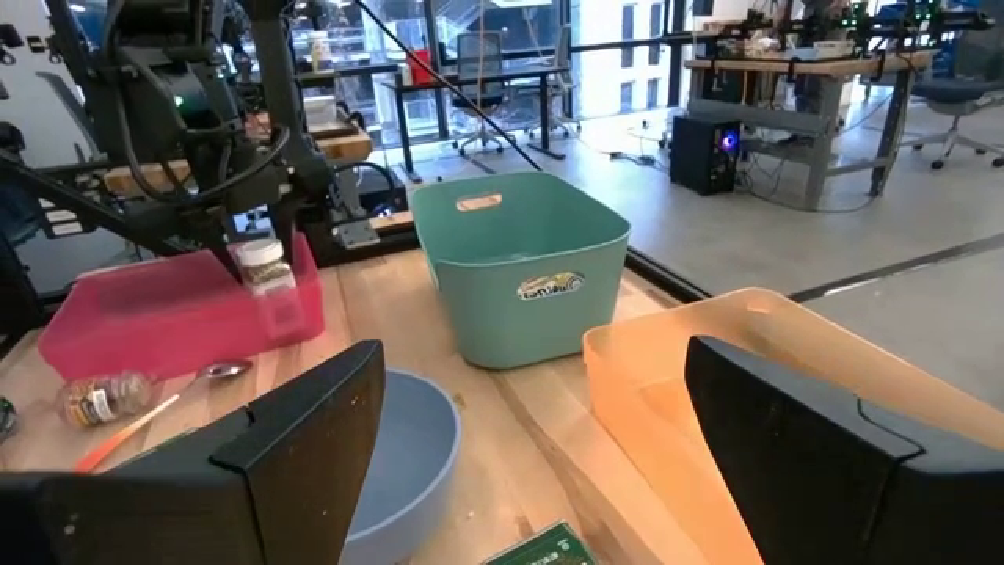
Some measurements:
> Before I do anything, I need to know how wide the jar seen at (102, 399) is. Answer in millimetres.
40 millimetres
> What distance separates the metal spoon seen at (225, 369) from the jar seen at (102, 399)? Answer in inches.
3.9 inches
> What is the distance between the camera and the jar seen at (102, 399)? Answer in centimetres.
44.9 centimetres
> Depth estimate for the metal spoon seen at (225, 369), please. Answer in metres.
0.500 metres
